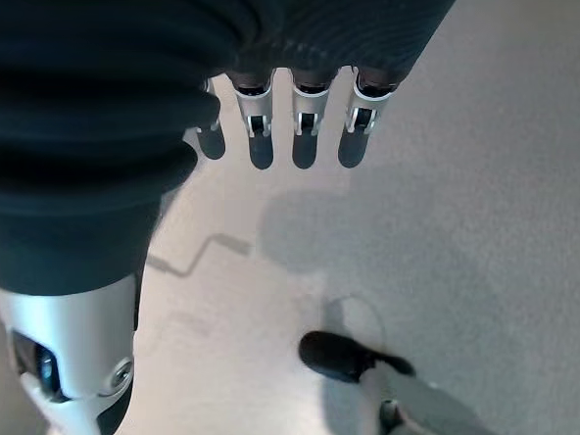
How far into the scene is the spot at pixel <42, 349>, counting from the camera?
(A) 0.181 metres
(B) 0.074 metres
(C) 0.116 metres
B
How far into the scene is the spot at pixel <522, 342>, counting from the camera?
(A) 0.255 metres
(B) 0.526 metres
B
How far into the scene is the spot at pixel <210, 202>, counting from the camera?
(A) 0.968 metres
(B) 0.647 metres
B
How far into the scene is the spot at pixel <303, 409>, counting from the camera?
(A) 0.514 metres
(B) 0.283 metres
A
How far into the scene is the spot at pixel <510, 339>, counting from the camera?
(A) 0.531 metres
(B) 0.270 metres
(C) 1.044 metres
A
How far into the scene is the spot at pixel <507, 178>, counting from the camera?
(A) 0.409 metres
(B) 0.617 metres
B
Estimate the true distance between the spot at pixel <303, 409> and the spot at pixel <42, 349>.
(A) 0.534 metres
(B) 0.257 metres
A
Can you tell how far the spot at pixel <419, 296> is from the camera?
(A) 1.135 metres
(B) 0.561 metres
B
